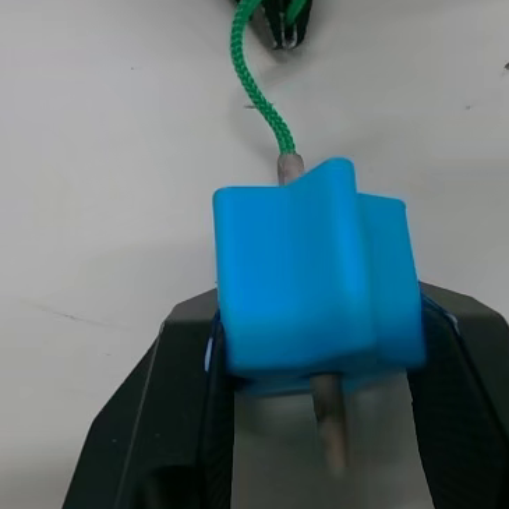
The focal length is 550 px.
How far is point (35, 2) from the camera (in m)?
0.12
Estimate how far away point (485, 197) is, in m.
0.11
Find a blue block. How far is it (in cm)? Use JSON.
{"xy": [318, 287], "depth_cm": 7.5}
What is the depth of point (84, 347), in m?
0.10
